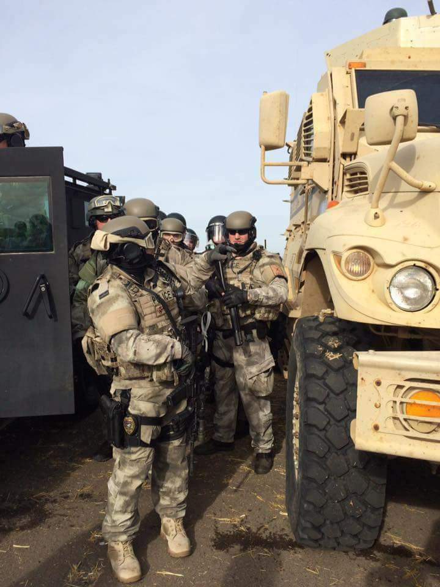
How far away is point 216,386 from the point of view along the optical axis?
4.66 m

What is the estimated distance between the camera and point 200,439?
4.58 m

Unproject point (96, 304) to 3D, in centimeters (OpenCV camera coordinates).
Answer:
(-65, 6, 292)

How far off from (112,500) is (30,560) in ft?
1.86

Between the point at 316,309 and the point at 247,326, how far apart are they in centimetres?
87

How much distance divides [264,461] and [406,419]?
2189mm

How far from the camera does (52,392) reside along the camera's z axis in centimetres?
348

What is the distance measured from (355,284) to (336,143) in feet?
6.52

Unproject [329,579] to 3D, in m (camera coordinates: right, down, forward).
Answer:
(0.55, 1.46, 2.80)

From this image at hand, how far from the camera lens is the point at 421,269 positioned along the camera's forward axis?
2447 millimetres

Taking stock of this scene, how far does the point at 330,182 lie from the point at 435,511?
240 cm

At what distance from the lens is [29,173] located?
3.33m

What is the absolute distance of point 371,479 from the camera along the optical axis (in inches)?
109

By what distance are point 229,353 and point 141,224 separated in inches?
70.7

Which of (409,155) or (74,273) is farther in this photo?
(74,273)

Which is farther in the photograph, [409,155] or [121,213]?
[121,213]

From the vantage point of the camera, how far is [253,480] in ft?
13.4

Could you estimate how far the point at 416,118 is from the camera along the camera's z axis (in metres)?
2.51

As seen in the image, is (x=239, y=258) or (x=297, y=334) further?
(x=239, y=258)

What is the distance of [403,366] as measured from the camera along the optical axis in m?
2.19

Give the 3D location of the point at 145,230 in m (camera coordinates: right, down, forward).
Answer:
(-0.41, -0.35, 3.05)

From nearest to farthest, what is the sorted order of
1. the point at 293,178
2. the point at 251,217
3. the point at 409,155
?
the point at 409,155
the point at 251,217
the point at 293,178

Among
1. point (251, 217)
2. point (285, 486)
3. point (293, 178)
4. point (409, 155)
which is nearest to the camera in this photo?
point (409, 155)
